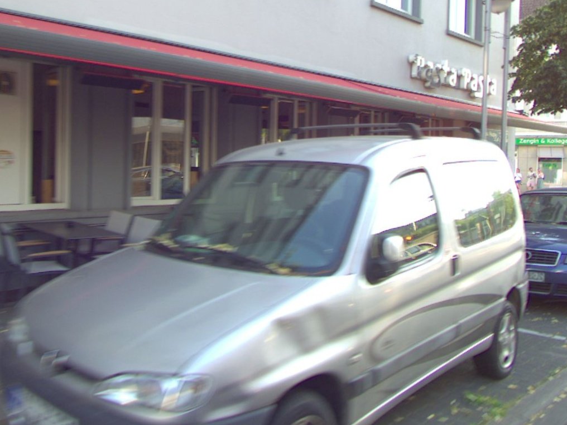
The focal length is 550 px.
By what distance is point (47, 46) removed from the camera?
13.5ft

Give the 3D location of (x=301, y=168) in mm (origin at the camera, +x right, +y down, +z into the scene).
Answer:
(98, -260, 3440)

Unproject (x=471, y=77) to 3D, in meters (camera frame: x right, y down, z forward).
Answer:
(4.50, -3.23, 14.50)

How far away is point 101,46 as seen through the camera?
177 inches

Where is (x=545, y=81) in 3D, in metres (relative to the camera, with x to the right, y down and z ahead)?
(5.32, -2.67, 12.55)

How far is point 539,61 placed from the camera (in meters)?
13.3

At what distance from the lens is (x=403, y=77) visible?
40.8 feet

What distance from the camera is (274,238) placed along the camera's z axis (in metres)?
4.34

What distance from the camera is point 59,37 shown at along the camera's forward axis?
4.19 meters

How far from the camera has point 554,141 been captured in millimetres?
40584

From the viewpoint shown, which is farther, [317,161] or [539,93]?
[539,93]

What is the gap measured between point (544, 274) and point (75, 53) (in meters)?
5.50

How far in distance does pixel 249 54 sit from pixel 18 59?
3.62 m

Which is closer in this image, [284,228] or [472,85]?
[284,228]

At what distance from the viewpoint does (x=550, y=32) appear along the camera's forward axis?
1230 centimetres

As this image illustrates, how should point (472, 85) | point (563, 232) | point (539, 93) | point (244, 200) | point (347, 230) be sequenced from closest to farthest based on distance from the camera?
point (244, 200) → point (347, 230) → point (563, 232) → point (539, 93) → point (472, 85)

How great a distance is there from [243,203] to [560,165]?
41884 mm

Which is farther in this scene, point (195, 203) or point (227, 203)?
point (195, 203)

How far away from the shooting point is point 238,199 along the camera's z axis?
3.20m

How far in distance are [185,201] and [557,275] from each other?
15.8ft

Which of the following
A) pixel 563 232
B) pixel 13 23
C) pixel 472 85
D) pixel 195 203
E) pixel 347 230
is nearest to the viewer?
pixel 195 203

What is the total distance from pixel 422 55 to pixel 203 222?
10495mm

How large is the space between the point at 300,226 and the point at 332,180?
2.09 ft
